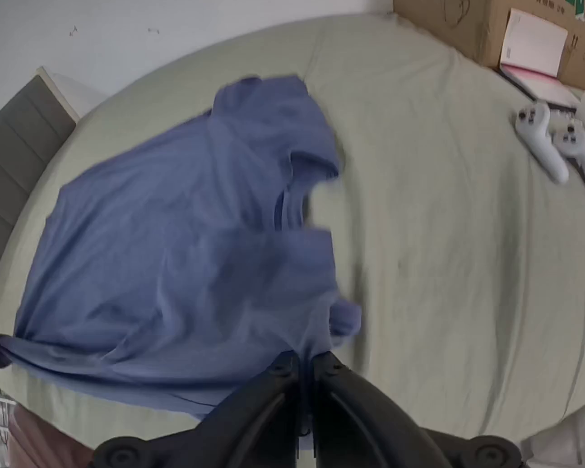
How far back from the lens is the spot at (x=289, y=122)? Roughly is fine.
0.33 metres
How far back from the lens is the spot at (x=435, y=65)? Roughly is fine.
0.39 metres
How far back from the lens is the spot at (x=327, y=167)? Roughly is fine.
0.28 metres
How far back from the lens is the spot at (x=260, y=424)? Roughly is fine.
0.06 metres
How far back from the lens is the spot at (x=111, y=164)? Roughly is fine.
0.44 metres
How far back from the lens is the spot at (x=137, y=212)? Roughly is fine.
0.33 metres
